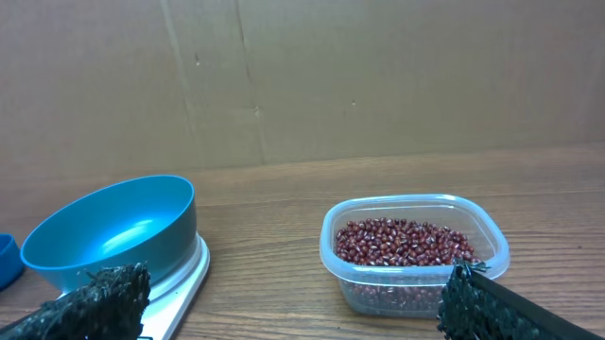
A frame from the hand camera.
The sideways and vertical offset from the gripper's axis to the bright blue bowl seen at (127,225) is 22.8 centimeters left and 16.2 centimeters down.
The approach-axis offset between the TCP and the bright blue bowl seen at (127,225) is 25.8 centimeters.
